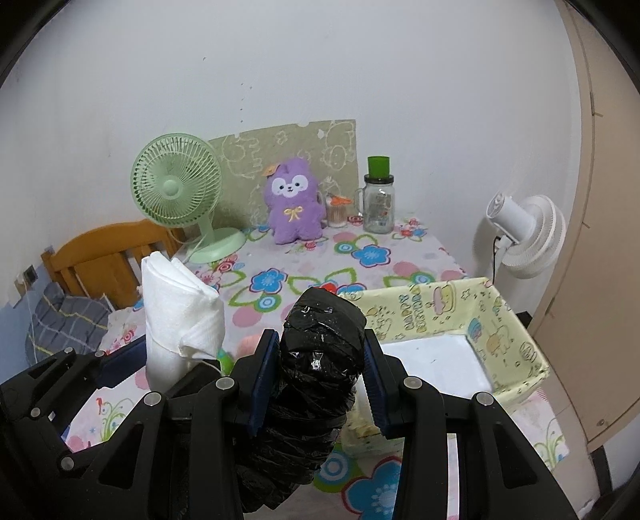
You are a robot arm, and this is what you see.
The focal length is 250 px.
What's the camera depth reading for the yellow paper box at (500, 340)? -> Around 8.5in.
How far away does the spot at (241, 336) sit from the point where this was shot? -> Around 14.3in.
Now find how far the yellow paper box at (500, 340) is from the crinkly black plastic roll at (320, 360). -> Around 9.4in.
